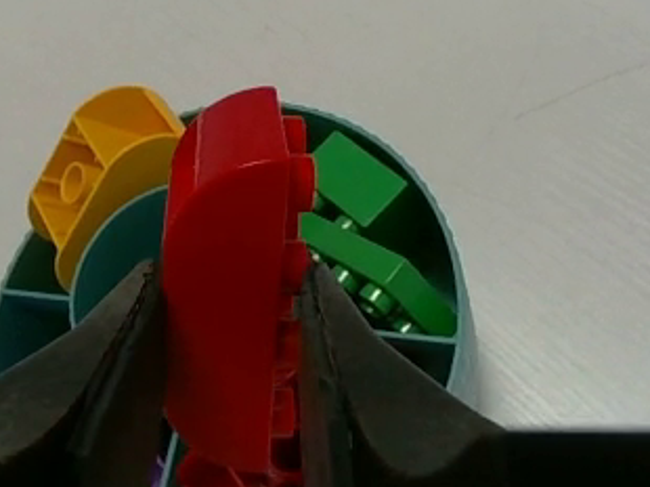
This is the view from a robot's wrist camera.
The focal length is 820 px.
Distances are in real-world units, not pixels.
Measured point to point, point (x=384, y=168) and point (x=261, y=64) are 17 cm apart.
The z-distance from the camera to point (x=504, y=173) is 34 cm.
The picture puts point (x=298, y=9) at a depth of 41 cm.
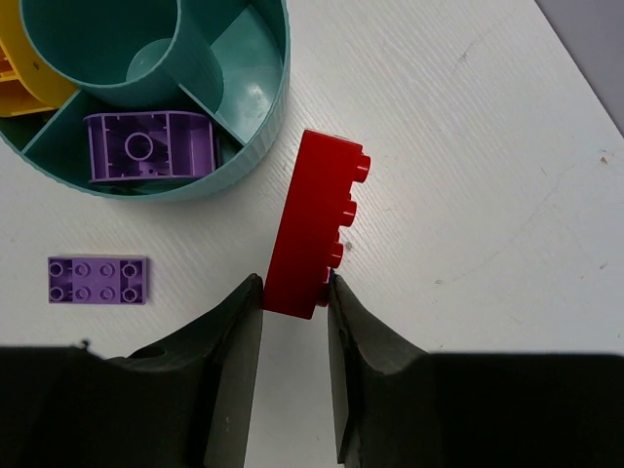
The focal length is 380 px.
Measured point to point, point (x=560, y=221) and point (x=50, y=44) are 33 cm apart.
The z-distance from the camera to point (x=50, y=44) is 16 cm.
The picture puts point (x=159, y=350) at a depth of 8 cm.
